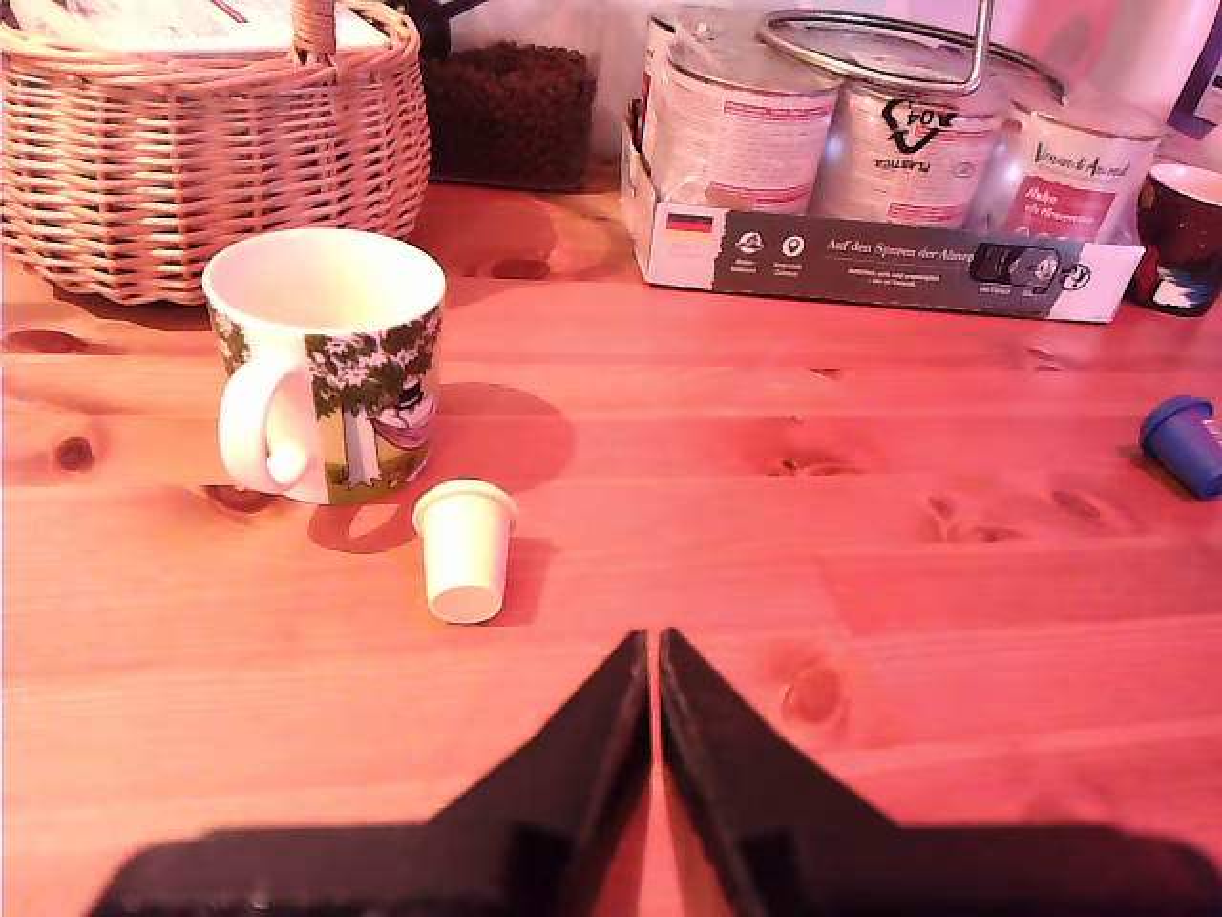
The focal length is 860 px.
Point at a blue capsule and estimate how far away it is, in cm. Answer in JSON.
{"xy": [1184, 444], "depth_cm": 41.6}
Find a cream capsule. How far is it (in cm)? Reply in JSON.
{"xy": [464, 553], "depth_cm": 28.5}
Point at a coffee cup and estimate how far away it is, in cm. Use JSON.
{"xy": [329, 363], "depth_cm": 28.7}
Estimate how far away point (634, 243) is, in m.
0.550
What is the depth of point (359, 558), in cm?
31.4
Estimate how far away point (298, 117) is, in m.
0.387
